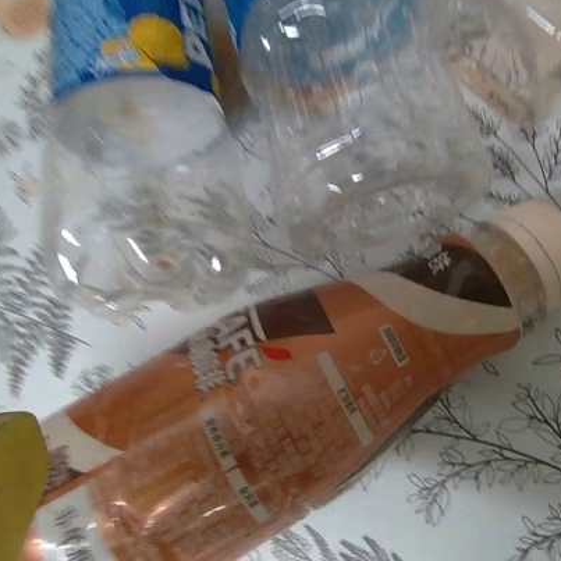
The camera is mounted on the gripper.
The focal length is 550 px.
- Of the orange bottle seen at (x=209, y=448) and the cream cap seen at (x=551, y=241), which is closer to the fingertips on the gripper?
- the orange bottle
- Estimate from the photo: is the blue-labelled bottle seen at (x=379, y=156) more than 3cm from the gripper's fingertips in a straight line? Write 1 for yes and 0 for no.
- 1
